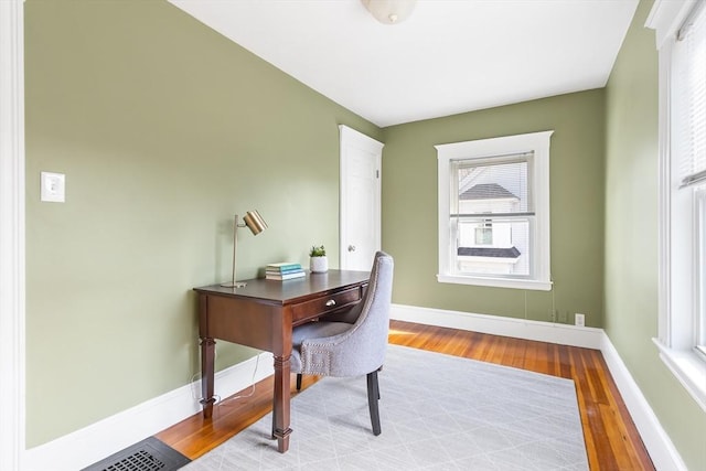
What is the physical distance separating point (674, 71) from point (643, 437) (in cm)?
176

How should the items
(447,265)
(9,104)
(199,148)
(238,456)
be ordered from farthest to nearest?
(447,265) > (199,148) > (238,456) > (9,104)

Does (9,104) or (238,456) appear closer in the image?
(9,104)

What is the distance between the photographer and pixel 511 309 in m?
3.51

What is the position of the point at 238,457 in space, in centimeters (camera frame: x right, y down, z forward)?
(-55, 106, 164)

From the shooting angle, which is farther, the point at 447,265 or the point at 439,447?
the point at 447,265

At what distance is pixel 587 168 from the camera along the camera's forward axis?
3168mm

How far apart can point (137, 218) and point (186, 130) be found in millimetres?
599

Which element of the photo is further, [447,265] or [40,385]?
[447,265]

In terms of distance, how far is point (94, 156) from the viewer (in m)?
1.62

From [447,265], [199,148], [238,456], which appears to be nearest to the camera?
[238,456]

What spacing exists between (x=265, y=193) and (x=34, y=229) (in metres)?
1.35

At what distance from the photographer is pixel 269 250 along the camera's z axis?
8.57 ft

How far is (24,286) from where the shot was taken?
4.58 ft

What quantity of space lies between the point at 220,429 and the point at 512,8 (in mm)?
2893

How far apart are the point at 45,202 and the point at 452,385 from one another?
8.28ft

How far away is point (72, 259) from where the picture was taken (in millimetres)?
1535

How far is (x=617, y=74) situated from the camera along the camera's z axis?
2525mm

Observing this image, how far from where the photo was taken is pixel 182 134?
6.54 feet

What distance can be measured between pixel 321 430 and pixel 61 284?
1.44 m

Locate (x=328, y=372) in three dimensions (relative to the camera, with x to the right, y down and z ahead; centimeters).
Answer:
(-13, 71, 178)

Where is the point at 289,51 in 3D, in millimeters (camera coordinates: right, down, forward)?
(-454, -1318, 2453)

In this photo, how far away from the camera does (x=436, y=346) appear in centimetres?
322
